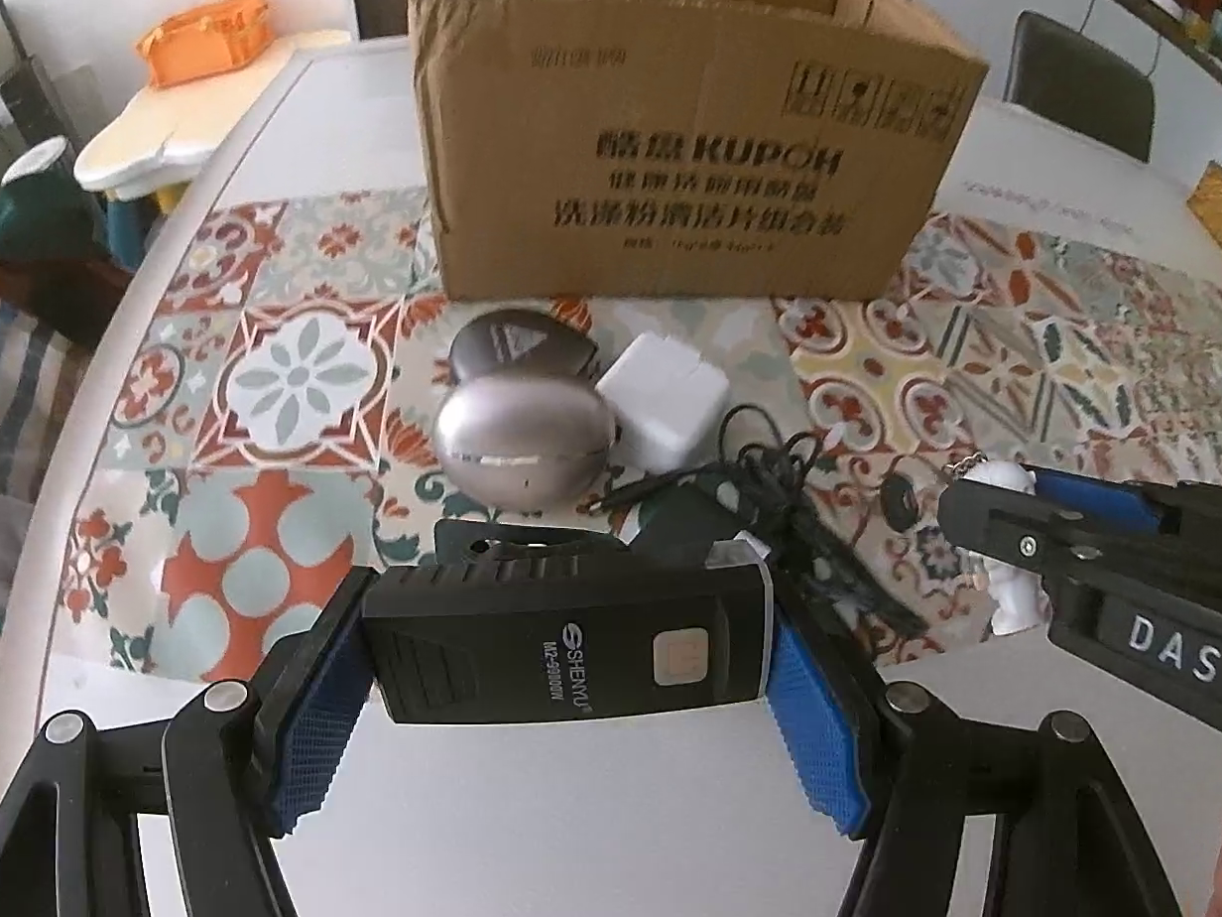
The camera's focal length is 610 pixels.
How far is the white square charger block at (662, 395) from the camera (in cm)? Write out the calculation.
Real size ≈ 5.4 cm
Opposite edges: (637, 473), (681, 340)
Size in pixels = sqrt((681 - 637)^2 + (473 - 340)^2) = 140 px
Distance = focal length * real size / size in pixels = 610 * 5.4 / 140 = 23.5 cm
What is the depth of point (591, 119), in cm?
20.3
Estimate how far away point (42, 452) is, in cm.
28.1
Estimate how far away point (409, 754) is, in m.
0.171
